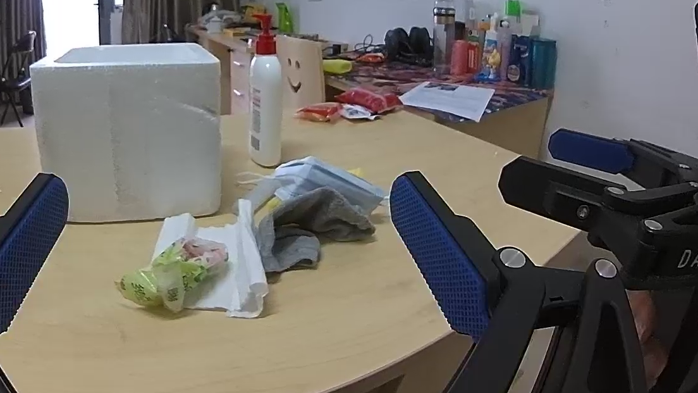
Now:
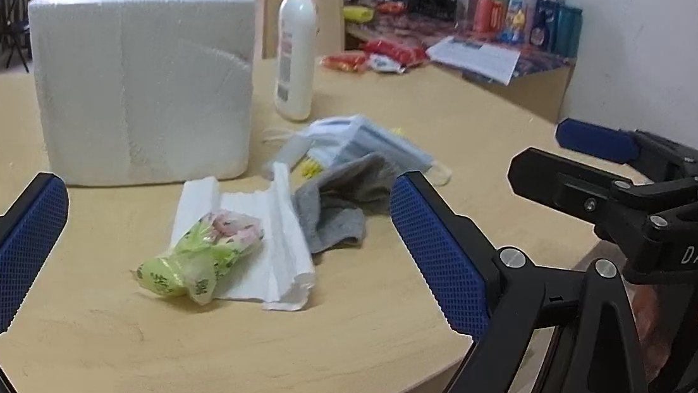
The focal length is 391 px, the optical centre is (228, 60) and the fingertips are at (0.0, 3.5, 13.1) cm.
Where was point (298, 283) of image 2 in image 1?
[253, 293]
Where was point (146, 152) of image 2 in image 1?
[132, 191]
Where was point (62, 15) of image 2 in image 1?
[58, 76]
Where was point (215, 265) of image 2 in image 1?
[183, 277]
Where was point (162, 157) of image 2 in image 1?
[145, 195]
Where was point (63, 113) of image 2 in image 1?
[60, 158]
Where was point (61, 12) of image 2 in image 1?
[56, 74]
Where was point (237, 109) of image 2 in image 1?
[208, 155]
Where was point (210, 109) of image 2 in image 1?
[186, 156]
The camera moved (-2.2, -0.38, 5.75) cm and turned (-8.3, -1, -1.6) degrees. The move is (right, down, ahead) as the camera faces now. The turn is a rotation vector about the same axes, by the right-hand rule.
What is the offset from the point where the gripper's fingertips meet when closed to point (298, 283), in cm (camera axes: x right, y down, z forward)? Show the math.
Match in image 1: (253, 293)
Lens distortion: too large to triangulate
Estimated depth ≈ 19.3 cm
Right of the camera ≈ 4.0 cm
Down from the camera ≈ 12.6 cm
From the fingertips = (right, down, depth) - fingertips = (4.0, 12.6, 19.3) - (0.0, 3.5, 13.1) = (4.0, 9.1, 6.2) cm
Between the fingers? no
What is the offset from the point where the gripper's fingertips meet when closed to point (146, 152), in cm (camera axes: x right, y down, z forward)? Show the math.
Match in image 1: (132, 191)
Lens distortion: too large to triangulate
Estimated depth ≈ 31.3 cm
Right of the camera ≈ -6.7 cm
Down from the camera ≈ 7.6 cm
From the fingertips = (right, down, depth) - fingertips = (-6.7, 7.6, 31.3) - (0.0, 3.5, 13.1) = (-6.7, 4.1, 18.2) cm
Between the fingers? no
